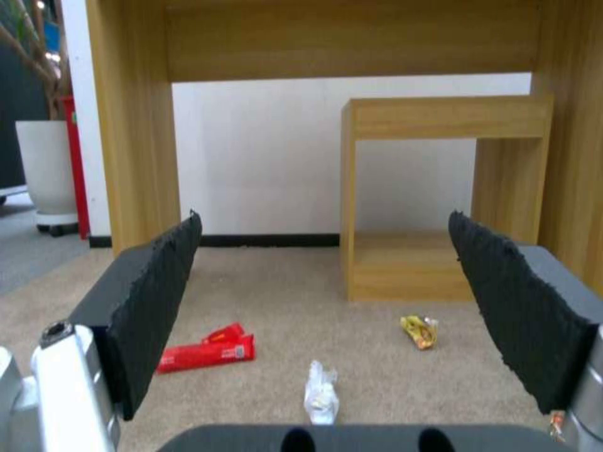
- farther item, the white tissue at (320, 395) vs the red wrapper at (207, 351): The red wrapper.
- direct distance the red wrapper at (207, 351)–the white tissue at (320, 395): 291 millimetres.
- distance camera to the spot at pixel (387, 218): 1420 millimetres.
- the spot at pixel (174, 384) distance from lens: 664 millimetres.
